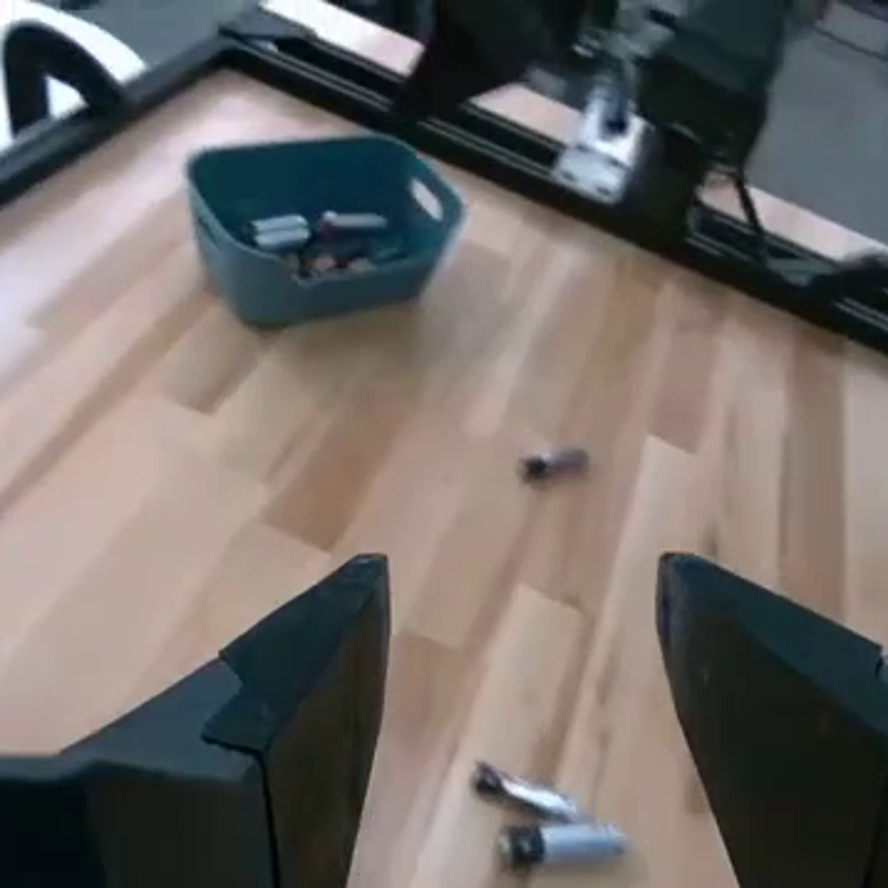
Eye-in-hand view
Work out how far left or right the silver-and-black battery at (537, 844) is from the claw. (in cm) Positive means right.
1.9
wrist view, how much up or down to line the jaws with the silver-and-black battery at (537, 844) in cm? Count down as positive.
19.7
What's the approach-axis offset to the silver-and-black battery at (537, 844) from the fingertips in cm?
14.7
